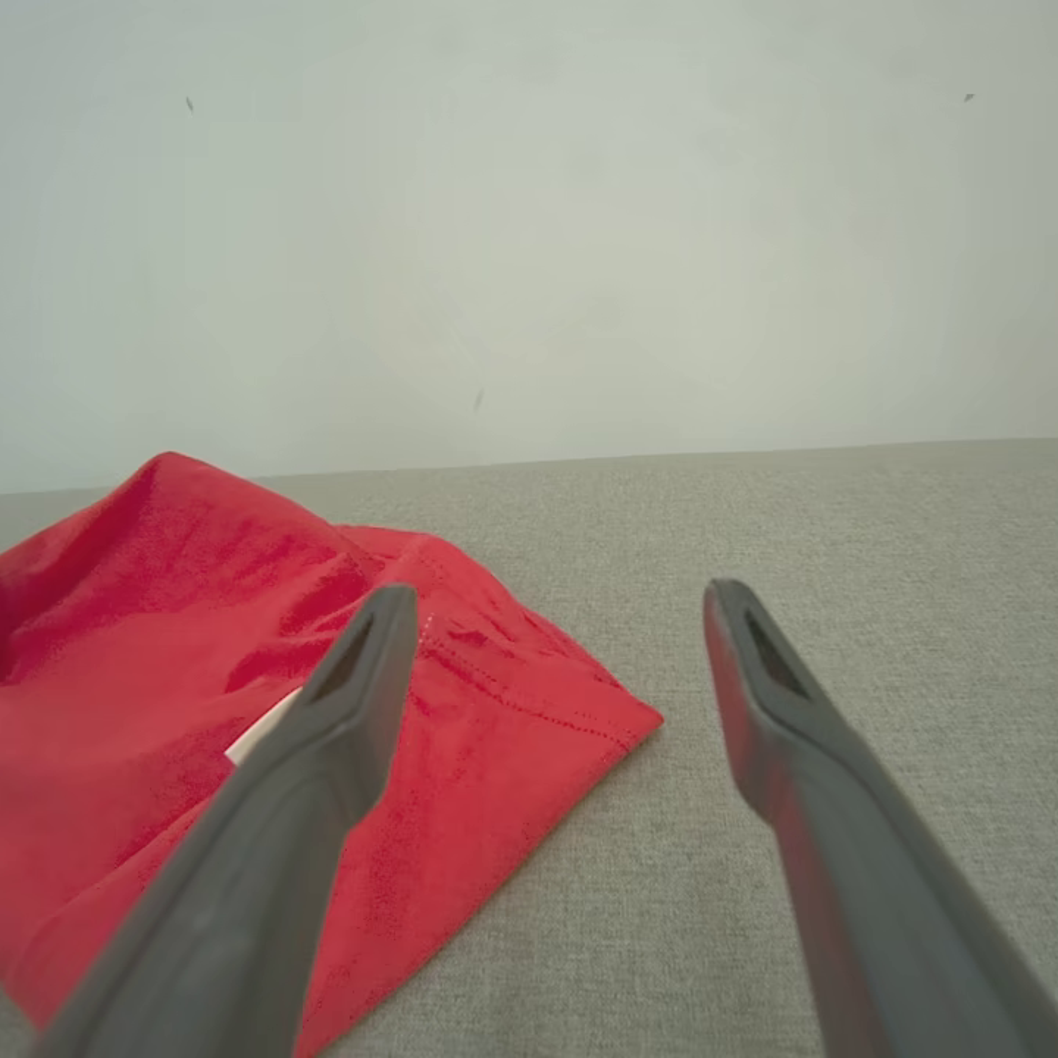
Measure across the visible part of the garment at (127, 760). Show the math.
Actual size ≈ 18.7 cm
Opposite edges: (7, 986), (269, 493)
Size in pixels = √((269 - 7)² + (986 - 493)²) = 558 px
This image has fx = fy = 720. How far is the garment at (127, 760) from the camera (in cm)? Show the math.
Distance from the camera = focal length × actual size / size in pixels = 720 × 18.7 / 558 = 24.1 cm
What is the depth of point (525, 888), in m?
0.202
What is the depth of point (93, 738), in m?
0.218
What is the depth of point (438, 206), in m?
0.552
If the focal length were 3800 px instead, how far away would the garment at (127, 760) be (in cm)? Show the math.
Distance from the camera = focal length × actual size / size in pixels = 3800 × 18.7 / 558 = 127.3 cm
